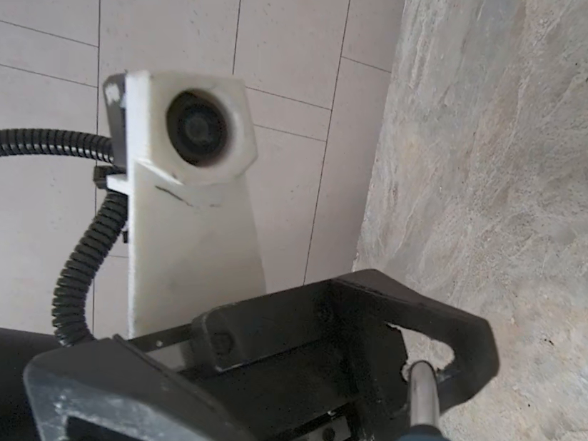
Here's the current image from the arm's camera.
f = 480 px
Question: What is the distance between the camera and the point at (x=493, y=283), in centimetres?
Answer: ~35.4 centimetres.

Question: Is the point at (x=146, y=173) more remote from the camera than the point at (x=133, y=403)? Write 1 for yes and 0 for no.
Answer: 1

Question: Depth-wise, the point at (x=279, y=193) or the point at (x=366, y=355): which comes first?
Answer: The point at (x=366, y=355).

Question: the point at (x=174, y=439) vs the point at (x=510, y=356), which is further away
Answer: The point at (x=510, y=356).

Question: Estimate the distance that separates the point at (x=510, y=356) and the point at (x=493, y=283). Measure in centimetres.
Answer: ~5.8 centimetres.

Question: The point at (x=133, y=403) and the point at (x=279, y=193): distance, in centimetres?
Answer: ~56.1 centimetres.

Question: What's the 3D distance the point at (x=366, y=355) to the point at (x=174, y=439), in centimetres?
Answer: ~8.5 centimetres.

